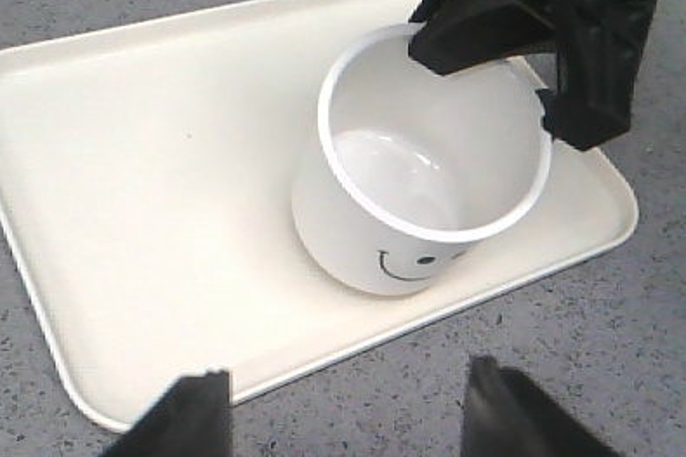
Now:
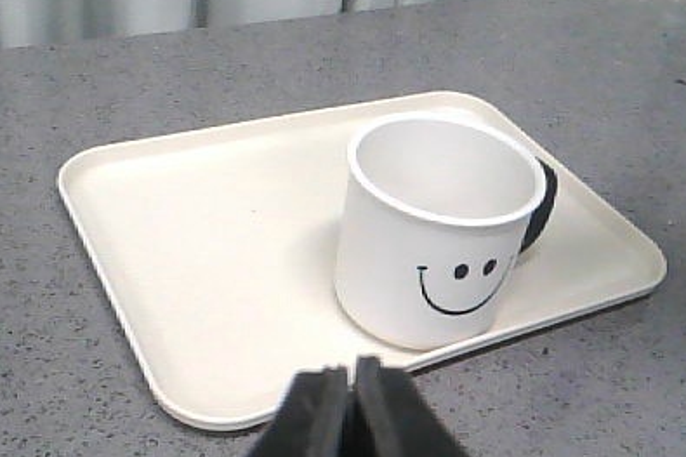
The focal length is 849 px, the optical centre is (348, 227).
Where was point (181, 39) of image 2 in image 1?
out of view
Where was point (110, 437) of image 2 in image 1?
[20, 439]
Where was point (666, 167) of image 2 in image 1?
[653, 73]
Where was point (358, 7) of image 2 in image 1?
out of view
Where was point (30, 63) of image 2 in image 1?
out of view
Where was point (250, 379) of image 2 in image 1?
[178, 364]
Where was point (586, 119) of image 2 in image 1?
hidden
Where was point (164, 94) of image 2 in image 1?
out of view
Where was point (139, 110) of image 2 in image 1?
out of view
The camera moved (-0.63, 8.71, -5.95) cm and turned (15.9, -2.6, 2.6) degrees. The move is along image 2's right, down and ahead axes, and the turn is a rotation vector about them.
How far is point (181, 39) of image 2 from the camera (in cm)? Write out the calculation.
In image 1: out of view, so can't triangulate
Estimated depth ≈ 65.5 cm
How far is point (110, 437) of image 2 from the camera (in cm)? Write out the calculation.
In image 1: (20, 439)
Lens distortion: small
With the camera's turn undone = (20, 439) rotated by (-15.9, 2.6, -2.6) degrees = (44, 725)
Parallax in y = 725 - 437 = 288 px
Pixels from centre = 725 - 227 = 498 px
Depth = (focal length * move down - pixels from centre * move ahead) / parallax = (849 * 8.71 - 498 * (-5.95)) / 288 = (7394.79 - (-2963.1)) / 288 = 10357.89 / 288 = 36.0 cm
